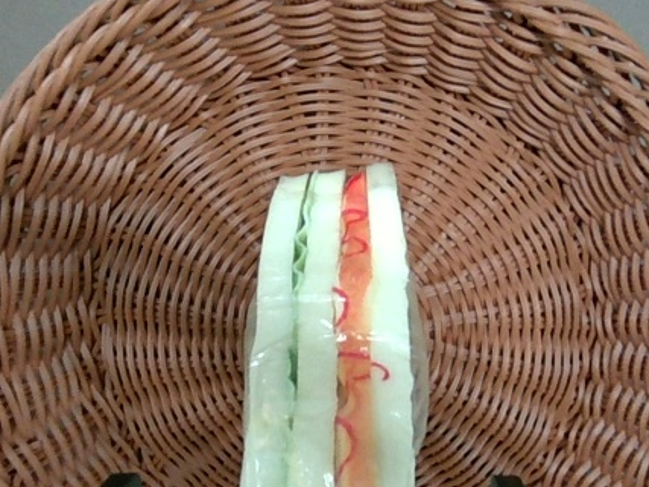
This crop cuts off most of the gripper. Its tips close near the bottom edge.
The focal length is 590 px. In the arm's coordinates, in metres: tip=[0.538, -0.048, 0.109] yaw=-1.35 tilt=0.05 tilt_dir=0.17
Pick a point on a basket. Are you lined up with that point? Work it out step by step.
Basket: at (280, 50)
Spot straight below the gripper: (320, 484)
Gap right in the image ~ -0.018 m
Gap up in the image ~ 0.139 m
Image right, in the arm's axes = (cos(yaw), sin(yaw)) = (cos(-1.35), sin(-1.35)) = (0.219, -0.976)
Image up, in the arm's axes = (-sin(yaw), cos(yaw)) = (0.976, 0.219)
Move = gap right * image right + gap up * image up = -0.018 * (0.219, -0.976) + 0.139 * (0.976, 0.219) = (0.132, 0.048) m
Goal = tip + move = (0.538, -0.048) + (0.132, 0.048) = (0.670, 0.000) m
Distance to move = sqrt(0.132**2 + 0.048**2) = 0.140 m
Lined up (within 0.02 m)? 0.140 >= 0.02, so no
